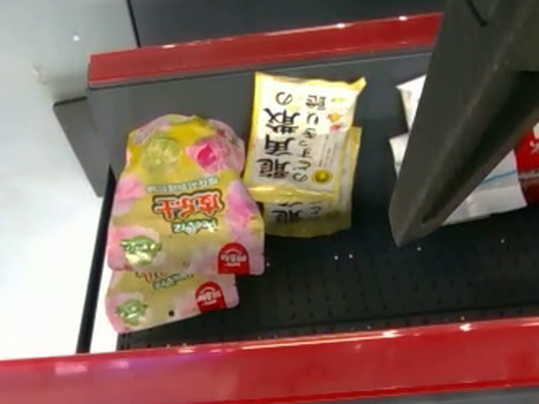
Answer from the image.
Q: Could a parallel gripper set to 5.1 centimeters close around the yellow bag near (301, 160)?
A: nope
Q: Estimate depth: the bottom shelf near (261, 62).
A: 63.6 centimeters
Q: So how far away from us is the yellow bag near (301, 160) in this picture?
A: 69.9 centimeters
